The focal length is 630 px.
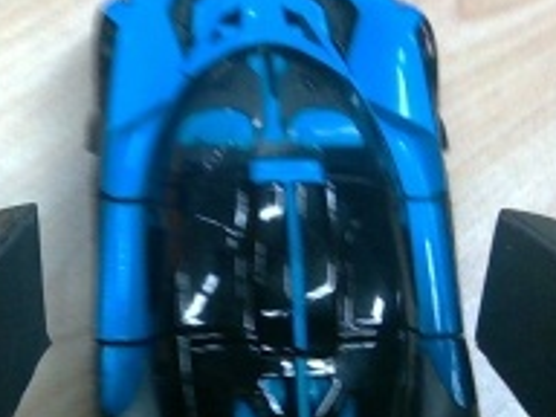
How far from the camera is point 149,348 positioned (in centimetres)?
8.5

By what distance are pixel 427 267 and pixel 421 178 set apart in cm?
1.4

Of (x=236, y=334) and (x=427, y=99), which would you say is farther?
(x=427, y=99)

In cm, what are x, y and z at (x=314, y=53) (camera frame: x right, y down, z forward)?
(0.5, -2.4, 10.1)

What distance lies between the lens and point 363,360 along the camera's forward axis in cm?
8.3

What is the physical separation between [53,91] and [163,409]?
0.09m

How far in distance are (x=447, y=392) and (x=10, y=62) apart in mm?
116

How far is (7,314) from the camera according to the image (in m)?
0.08

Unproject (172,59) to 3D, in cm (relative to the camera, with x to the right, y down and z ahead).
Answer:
(-1.8, -2.5, 10.4)

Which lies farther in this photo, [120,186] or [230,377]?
[120,186]

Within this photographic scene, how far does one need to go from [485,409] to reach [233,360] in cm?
7.2

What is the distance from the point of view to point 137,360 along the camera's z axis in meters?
0.09

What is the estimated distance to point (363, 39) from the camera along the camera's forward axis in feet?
0.35

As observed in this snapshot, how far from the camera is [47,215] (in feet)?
0.43

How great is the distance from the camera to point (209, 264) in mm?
85

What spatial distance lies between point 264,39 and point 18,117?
0.07 meters

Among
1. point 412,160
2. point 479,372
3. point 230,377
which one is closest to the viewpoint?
point 230,377

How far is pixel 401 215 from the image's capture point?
0.09 metres

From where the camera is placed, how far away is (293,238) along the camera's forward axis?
3.38 inches

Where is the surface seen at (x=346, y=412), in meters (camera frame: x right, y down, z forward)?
(0.008, 0.026, 0.080)

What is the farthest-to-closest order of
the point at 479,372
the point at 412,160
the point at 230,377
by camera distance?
the point at 479,372
the point at 412,160
the point at 230,377
